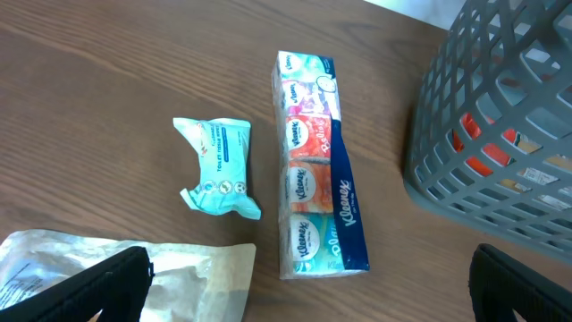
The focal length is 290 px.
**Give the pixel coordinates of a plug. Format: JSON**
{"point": null}

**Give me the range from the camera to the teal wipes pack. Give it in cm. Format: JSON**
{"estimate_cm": 28}

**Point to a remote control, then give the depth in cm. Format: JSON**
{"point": null, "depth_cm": null}

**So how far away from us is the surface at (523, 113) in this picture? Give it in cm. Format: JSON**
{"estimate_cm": 18}

